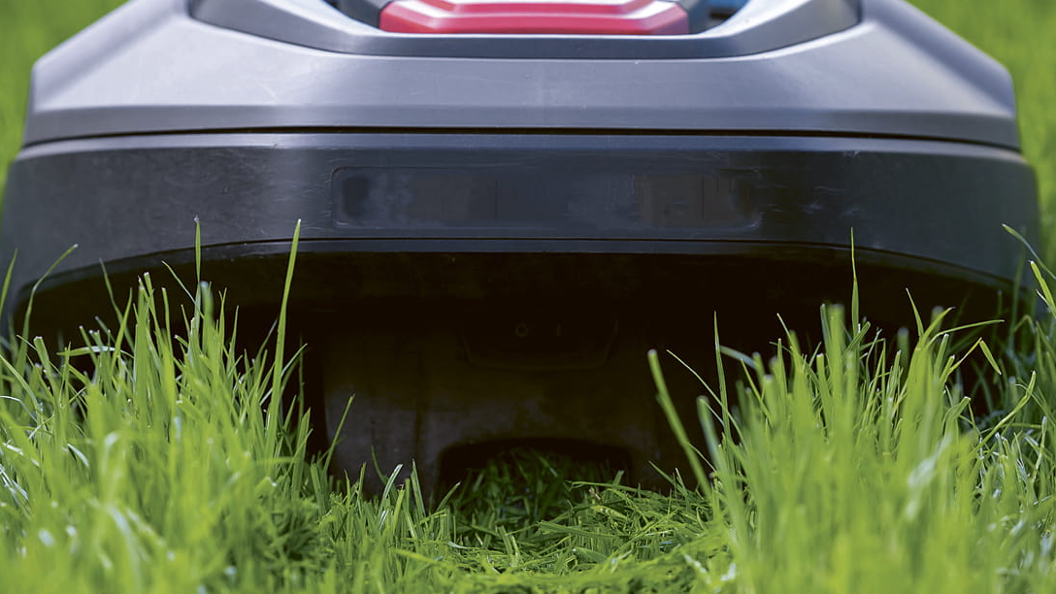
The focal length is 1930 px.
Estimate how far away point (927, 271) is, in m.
0.732
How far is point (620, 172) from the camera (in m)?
0.692
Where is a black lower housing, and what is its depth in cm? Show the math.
Pixel: (516, 264)
Edge pixels: (4, 264), (1021, 264)
Span in pixels = 1021 - 4 = 1017 px
True span: about 38.0 cm
Distance from the camera = focal length * true span / span in pixels = 1930 * 38.0 / 1017 = 72.1 cm
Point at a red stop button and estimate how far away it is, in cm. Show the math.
Pixel: (534, 12)
Edge pixels: (382, 12), (685, 12)
Span in pixels = 685 - 382 = 303 px
True span: about 11.7 cm
Distance from the camera = focal length * true span / span in pixels = 1930 * 11.7 / 303 = 74.5 cm
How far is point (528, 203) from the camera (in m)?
0.692
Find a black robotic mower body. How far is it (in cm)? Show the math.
Pixel: (516, 177)
Edge pixels: (12, 177), (1029, 169)
Span in pixels = sqrt((1029 - 12)^2 + (177 - 169)^2) = 1017 px
True span: about 38.4 cm
Distance from the camera = focal length * true span / span in pixels = 1930 * 38.4 / 1017 = 72.9 cm
